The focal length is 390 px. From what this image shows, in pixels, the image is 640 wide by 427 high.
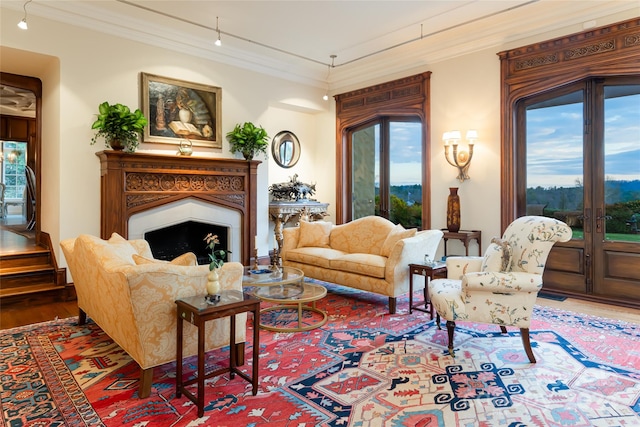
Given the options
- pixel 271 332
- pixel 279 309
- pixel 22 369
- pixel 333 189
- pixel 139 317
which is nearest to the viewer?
pixel 139 317

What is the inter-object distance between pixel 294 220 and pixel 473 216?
3218 millimetres

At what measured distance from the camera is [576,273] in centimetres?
475

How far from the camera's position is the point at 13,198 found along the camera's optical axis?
12.1 m

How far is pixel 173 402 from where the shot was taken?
7.66 ft

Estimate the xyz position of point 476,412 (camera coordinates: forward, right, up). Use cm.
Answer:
(223, 90, -115)

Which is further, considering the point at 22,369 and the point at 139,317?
the point at 22,369

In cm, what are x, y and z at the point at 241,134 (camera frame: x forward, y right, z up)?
(596, -121, 122)

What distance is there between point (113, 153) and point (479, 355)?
4.51 metres

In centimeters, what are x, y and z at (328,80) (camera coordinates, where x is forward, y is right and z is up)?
(738, 16, 254)

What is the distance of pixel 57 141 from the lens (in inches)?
184

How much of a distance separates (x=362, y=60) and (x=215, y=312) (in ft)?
17.9

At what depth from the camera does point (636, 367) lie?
282 centimetres

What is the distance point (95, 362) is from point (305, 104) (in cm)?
548

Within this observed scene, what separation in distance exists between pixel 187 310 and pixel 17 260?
401cm

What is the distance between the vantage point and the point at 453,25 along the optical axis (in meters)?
5.15

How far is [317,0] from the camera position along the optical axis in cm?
447

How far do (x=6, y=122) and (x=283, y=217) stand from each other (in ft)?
21.3

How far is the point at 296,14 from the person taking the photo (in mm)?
4836

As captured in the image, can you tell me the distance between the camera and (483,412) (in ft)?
7.32

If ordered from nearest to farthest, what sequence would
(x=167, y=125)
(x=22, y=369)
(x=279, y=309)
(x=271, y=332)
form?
(x=22, y=369) → (x=271, y=332) → (x=279, y=309) → (x=167, y=125)

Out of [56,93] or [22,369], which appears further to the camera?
[56,93]

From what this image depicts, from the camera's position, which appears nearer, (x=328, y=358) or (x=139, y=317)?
(x=139, y=317)
